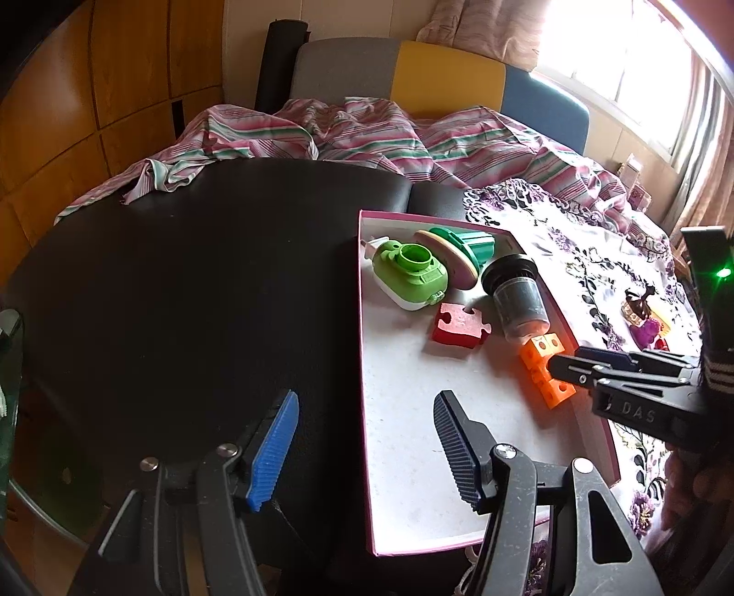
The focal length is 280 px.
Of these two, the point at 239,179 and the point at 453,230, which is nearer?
the point at 453,230

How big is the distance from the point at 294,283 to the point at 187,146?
1.757 ft

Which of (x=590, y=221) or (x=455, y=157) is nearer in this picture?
(x=590, y=221)

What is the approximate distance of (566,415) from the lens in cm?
18.1

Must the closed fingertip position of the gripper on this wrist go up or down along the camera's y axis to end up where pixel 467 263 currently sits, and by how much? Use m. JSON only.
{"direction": "up", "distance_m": 0.083}

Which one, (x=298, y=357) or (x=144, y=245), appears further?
(x=144, y=245)

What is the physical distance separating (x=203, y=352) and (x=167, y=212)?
29.8 cm

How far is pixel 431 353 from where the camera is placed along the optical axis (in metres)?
0.210

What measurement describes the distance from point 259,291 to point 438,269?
0.158 meters

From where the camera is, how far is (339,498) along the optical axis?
146 millimetres

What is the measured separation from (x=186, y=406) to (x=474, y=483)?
7.53 inches

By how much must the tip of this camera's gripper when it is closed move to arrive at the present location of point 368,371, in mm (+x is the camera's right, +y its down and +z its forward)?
(3, 1, 66)

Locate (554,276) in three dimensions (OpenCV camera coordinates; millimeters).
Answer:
(256, -60, 315)

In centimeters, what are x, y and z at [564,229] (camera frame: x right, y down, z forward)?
(38.3, -17.6, 42.3)

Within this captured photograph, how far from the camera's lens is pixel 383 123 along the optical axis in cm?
57.1

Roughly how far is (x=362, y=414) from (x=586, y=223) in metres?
0.655

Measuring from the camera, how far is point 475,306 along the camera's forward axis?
24.8 centimetres

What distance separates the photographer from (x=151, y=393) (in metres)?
0.169

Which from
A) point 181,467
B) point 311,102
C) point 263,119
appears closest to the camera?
point 181,467

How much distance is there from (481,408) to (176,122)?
4.388 ft

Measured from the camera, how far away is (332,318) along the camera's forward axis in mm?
233

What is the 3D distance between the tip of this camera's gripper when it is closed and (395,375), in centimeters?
6.9

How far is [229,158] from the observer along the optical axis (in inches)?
18.48

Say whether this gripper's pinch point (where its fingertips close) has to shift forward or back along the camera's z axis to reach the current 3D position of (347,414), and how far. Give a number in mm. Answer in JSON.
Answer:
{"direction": "forward", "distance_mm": 51}

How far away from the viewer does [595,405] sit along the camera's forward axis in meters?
0.105

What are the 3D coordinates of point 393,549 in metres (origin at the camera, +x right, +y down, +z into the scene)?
(0.016, 0.130, 0.121)

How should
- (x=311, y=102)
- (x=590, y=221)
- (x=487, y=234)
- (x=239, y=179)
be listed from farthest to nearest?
(x=311, y=102), (x=590, y=221), (x=239, y=179), (x=487, y=234)
